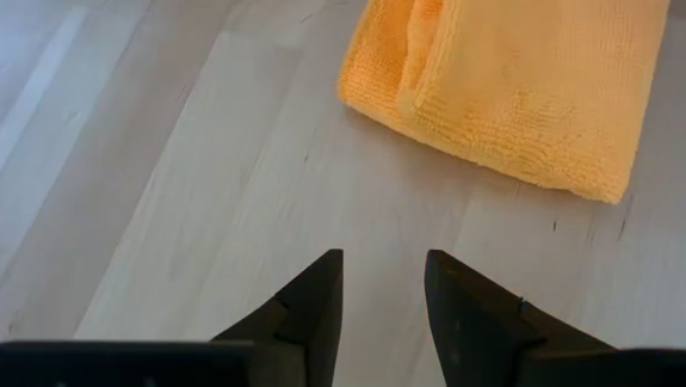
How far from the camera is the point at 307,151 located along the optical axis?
0.173 metres

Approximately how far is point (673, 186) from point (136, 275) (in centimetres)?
22.3

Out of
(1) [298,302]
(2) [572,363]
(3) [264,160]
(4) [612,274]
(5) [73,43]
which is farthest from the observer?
(5) [73,43]

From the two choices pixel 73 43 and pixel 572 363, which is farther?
pixel 73 43

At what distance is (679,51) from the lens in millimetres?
158

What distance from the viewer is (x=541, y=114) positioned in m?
0.142

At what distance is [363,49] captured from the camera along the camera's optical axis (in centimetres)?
16.2

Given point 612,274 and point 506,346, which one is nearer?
point 506,346

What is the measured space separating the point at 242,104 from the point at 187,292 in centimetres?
8.8

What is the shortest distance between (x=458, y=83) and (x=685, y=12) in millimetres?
113

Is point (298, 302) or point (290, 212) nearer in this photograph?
point (298, 302)

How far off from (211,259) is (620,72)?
18.0 cm

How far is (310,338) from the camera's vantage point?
0.060 meters

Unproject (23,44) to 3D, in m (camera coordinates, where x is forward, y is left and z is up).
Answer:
(0.218, 0.177, 0.082)

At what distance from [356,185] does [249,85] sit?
7.3 centimetres

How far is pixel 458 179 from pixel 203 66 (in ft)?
0.444

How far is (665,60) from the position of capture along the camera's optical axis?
0.158m

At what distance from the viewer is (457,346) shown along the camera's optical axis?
0.273 feet

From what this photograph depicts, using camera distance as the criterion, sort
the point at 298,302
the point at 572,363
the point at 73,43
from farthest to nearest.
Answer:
the point at 73,43 → the point at 298,302 → the point at 572,363

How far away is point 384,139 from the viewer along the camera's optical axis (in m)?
0.169

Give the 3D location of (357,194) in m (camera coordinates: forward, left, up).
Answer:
(0.164, -0.006, 0.000)

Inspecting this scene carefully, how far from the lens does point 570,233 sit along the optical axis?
0.146 metres

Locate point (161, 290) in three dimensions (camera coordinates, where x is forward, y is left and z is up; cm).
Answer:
(16.7, 7.8, -4.2)
